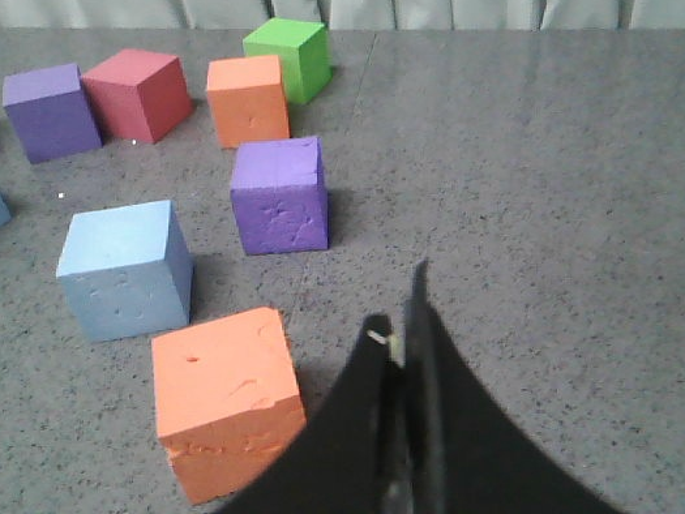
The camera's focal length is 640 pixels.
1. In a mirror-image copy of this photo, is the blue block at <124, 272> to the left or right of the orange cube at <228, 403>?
Right
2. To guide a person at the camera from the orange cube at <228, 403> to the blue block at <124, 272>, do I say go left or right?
Left
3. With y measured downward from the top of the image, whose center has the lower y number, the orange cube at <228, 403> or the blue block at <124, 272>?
The blue block
